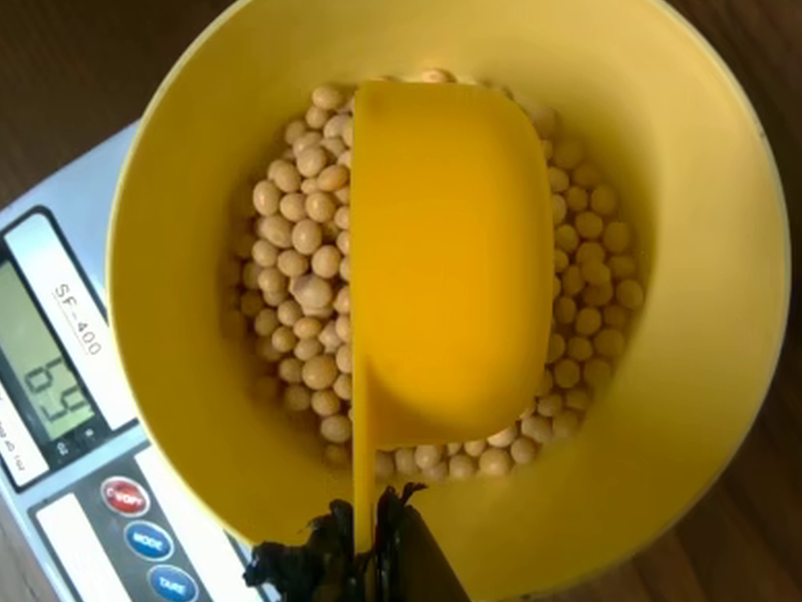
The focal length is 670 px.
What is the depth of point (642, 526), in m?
0.116
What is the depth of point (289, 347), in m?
0.151
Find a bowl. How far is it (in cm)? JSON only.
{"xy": [549, 27], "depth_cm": 12.6}
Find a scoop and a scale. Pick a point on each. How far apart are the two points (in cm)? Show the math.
Scoop: pixel (448, 186), depth ~ 9.2 cm
Scale: pixel (141, 559), depth ~ 19.1 cm
Offset across the image ~ 11.3 cm
Depth offset = 19.1 - 9.2 = 9.9 cm
Distance = sqrt(offset across the image**2 + depth offset**2) = sqrt(11.3**2 + 9.9**2) = 15.0 cm
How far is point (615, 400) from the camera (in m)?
0.145
